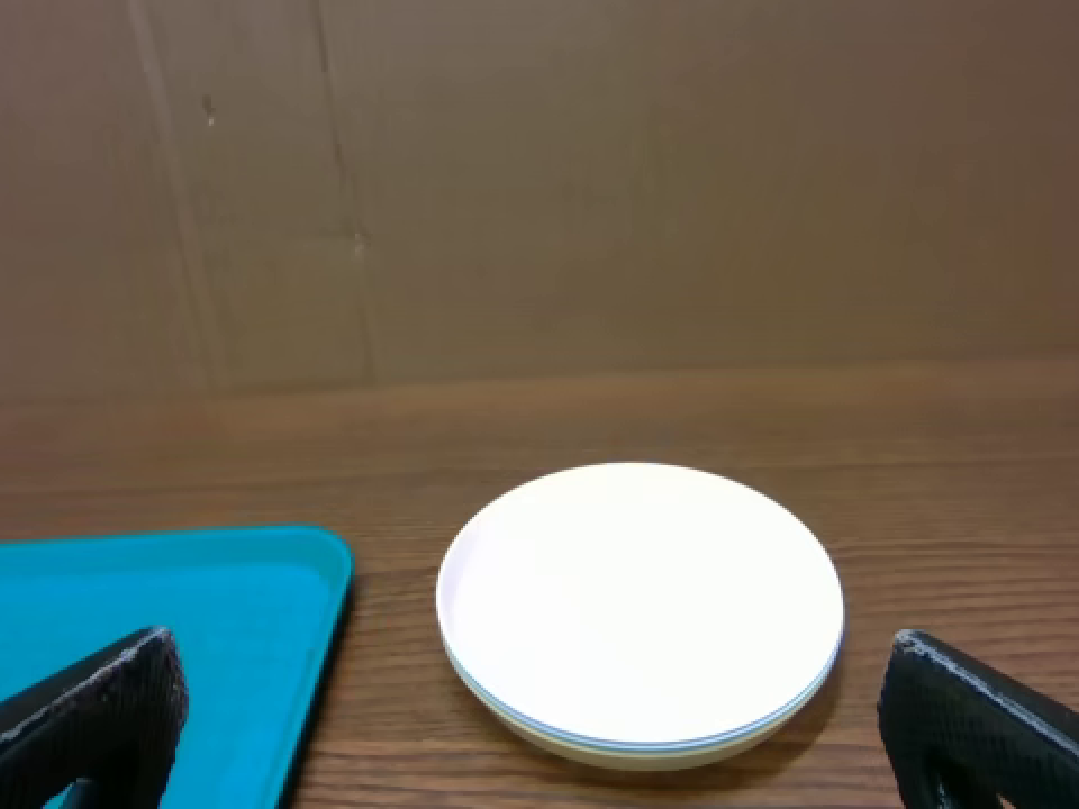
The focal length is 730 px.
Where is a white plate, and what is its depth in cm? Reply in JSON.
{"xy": [641, 605], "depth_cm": 35.3}
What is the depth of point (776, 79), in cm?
51.9
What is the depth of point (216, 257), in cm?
60.2
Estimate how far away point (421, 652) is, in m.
0.348
